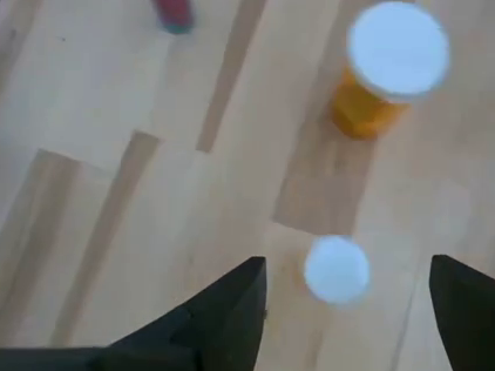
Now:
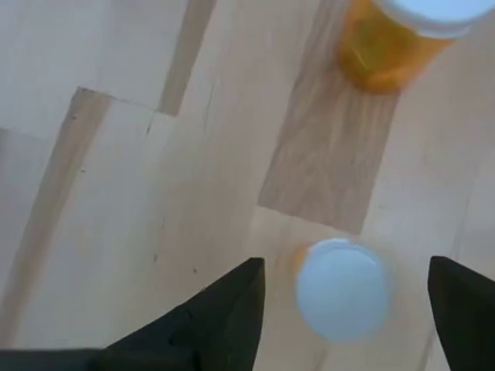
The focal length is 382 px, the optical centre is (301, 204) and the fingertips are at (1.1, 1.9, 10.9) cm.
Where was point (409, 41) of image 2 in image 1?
[379, 104]
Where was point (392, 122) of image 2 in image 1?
[372, 160]
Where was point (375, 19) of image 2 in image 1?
[356, 89]
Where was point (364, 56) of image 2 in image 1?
[349, 112]
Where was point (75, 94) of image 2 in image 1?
[132, 135]
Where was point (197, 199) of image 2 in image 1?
[224, 215]
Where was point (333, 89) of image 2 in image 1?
[328, 135]
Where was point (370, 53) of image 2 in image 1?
[352, 110]
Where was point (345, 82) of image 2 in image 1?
[337, 130]
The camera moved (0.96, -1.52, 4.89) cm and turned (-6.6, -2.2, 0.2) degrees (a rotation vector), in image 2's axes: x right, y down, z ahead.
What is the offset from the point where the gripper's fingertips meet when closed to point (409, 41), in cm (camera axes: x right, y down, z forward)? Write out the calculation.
In image 1: (379, 104)
Lens distortion: small
Corrected for the turn = (379, 104) rotated by (6.6, 2.2, -0.2) degrees = (397, 54)
Shift in y = 54 - 41 = 13 px
Pixels from centre = 54 - 204 = -150 px
Depth = (focal length × move down - pixels from centre × move ahead) / shift = (382 × (-1.52) - (-150) × 4.89) / 13 = (-580.64 - (-733.5)) / 13 = 152.86 / 13 = 11.8 cm
Right of the camera = (x - centre x) × depth / focal length = (409 - 301) × 11.8 / 382 = 3.3 cm
Down from the camera = (y - centre y) × depth / focal length = (41 - 204) × 11.8 / 382 = -5.0 cm
From the fingertips = (right, down, depth) - fingertips = (3.3, -5.0, 11.8) - (1.1, 1.9, 10.9) = (2.2, -6.9, 0.9) cm
Between the fingers? no
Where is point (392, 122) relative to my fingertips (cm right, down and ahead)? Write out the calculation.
In image 1: (372, 160)
Lens distortion: small
Corrected for the turn = (372, 160) rotated by (6.6, 2.2, -0.2) degrees = (389, 114)
Shift in y = 114 - 122 = -8 px, too small to triangulate
Estimated depth ≈ 17.2 cm
Right of the camera = (x - centre x) × depth / focal length = (392 - 301) × 17.2 / 382 = 4.1 cm
Down from the camera = (y - centre y) × depth / focal length = (122 - 204) × 17.2 / 382 = -3.7 cm
From the fingertips = (right, down, depth) - fingertips = (4.1, -3.7, 17.2) - (1.1, 1.9, 10.9) = (3.0, -5.6, 6.3) cm
Between the fingers? no
